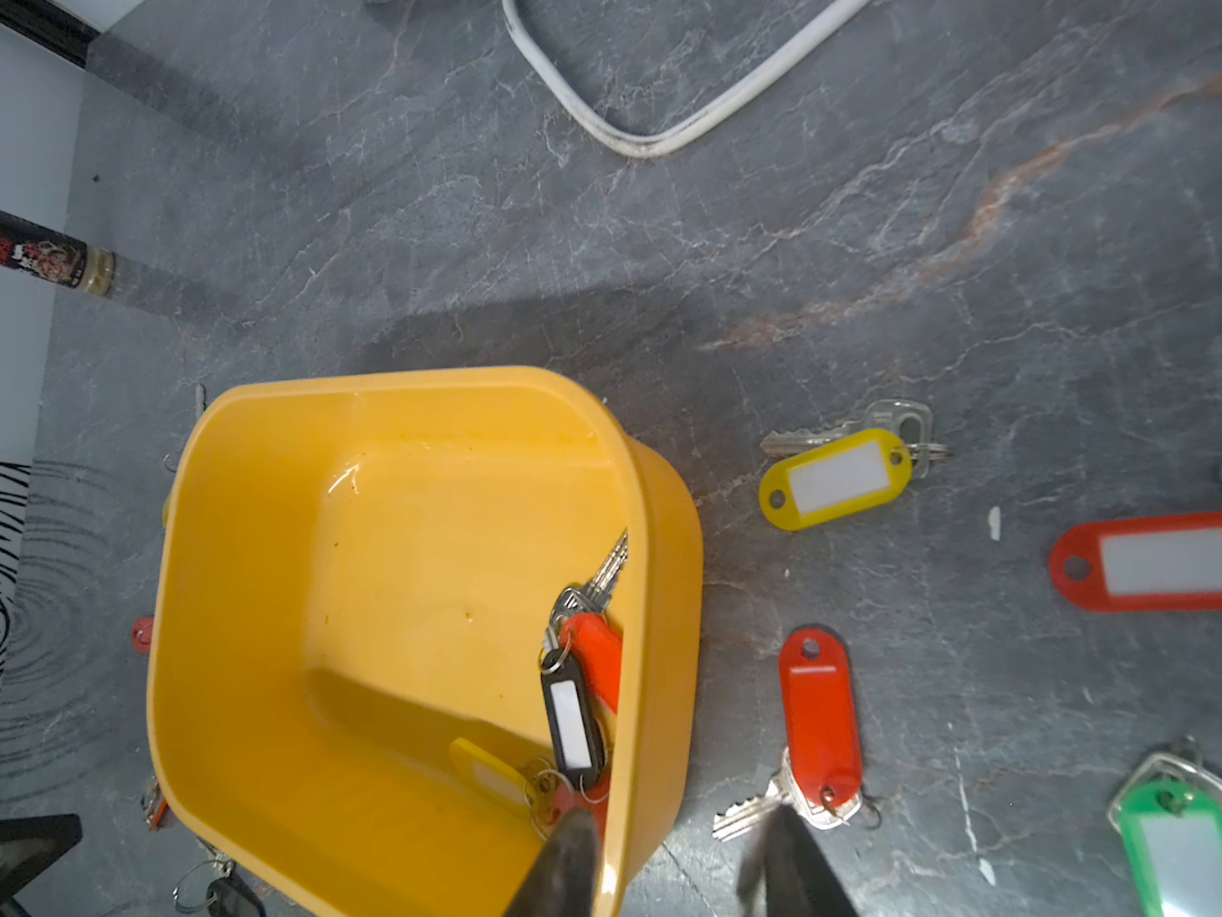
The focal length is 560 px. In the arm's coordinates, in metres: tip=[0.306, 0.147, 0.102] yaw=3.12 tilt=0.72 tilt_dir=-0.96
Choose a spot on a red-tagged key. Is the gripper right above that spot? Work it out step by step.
Red-tagged key: pixel (815, 667)
Where the gripper would land: (818, 701)
Gap right in the image ≈ -0.001 m
Gap up in the image ≈ 0.010 m
Image right, in the arm's axes = (cos(yaw), sin(yaw)) = (cos(3.12), sin(3.12)) = (-1.000, 0.022)
Image up, in the arm's axes = (-sin(yaw), cos(yaw)) = (-0.022, -1.000)
Move = gap right · image right + gap up · image up = -0.001 · (-1.000, 0.022) + 0.010 · (-0.022, -1.000) = (0.001, -0.010) m
Goal = tip + move = (0.306, 0.147) + (0.001, -0.010) = (0.307, 0.137) m
Distance to move = √(0.001² + (-0.010)²) = 0.010 m
Lined up (within 0.02 m)? 0.010 < 0.02, so yes
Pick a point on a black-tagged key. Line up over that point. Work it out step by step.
Black-tagged key: pixel (575, 730)
Where the gripper would land: (818, 701)
Gap right in the image ≈ -0.089 m
Gap up in the image ≈ -0.018 m
Image right, in the arm's axes = (cos(yaw), sin(yaw)) = (cos(3.12), sin(3.12)) = (-1.000, 0.022)
Image up, in the arm's axes = (-sin(yaw), cos(yaw)) = (-0.022, -1.000)
Move = gap right · image right + gap up · image up = -0.089 · (-1.000, 0.022) + (-0.018) · (-0.022, -1.000) = (0.089, 0.016) m
Goal = tip + move = (0.306, 0.147) + (0.089, 0.016) = (0.395, 0.163) m
Distance to move = √(0.089² + 0.016²) = 0.090 m
Lined up before moving (within 0.02 m)? 0.090 ≥ 0.02, so no
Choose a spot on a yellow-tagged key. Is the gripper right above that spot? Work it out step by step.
Yellow-tagged key: pixel (848, 475)
Where the gripper would land: (818, 701)
Gap right in the image ≈ 0.011 m
Gap up in the image ≈ 0.066 m
Image right, in the arm's axes = (cos(yaw), sin(yaw)) = (cos(3.12), sin(3.12)) = (-1.000, 0.022)
Image up, in the arm's axes = (-sin(yaw), cos(yaw)) = (-0.022, -1.000)
Move = gap right · image right + gap up · image up = 0.011 · (-1.000, 0.022) + 0.066 · (-0.022, -1.000) = (-0.012, -0.066) m
Goal = tip + move = (0.306, 0.147) + (-0.012, -0.066) = (0.294, 0.081) m
Distance to move = √((-0.012)² + (-0.066)²) = 0.067 m
Lined up (within 0.02 m)? 0.067 ≥ 0.02, so no
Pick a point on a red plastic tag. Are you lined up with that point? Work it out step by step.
Red plastic tag: pixel (1160, 562)
Where the gripper would land: (818, 701)
Gap right in the image ≈ 0.086 m
Gap up in the image ≈ 0.042 m
Image right, in the arm's axes = (cos(yaw), sin(yaw)) = (cos(3.12), sin(3.12)) = (-1.000, 0.022)
Image up, in the arm's axes = (-sin(yaw), cos(yaw)) = (-0.022, -1.000)
Move = gap right · image right + gap up · image up = 0.086 · (-1.000, 0.022) + 0.042 · (-0.022, -1.000) = (-0.087, -0.040) m
Goal = tip + move = (0.306, 0.147) + (-0.087, -0.040) = (0.219, 0.107) m
Distance to move = √((-0.087)² + (-0.040)²) = 0.096 m
Lined up (within 0.02 m)? 0.096 ≥ 0.02, so no
